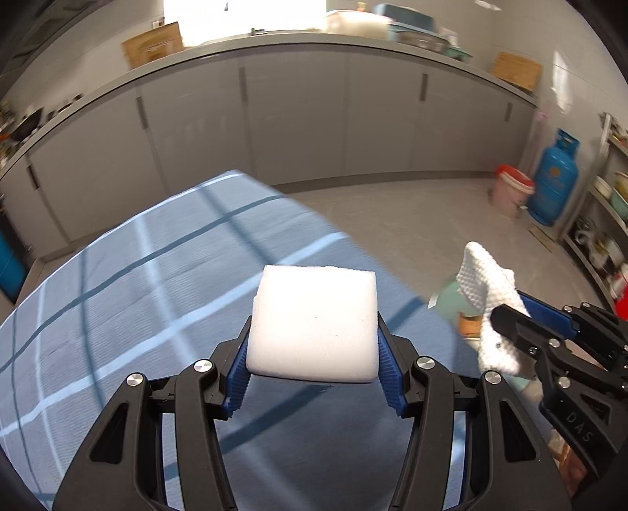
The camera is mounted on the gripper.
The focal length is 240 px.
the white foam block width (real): 54 millimetres
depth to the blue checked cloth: 200 millimetres
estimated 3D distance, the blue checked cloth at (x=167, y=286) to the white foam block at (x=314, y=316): 171 millimetres
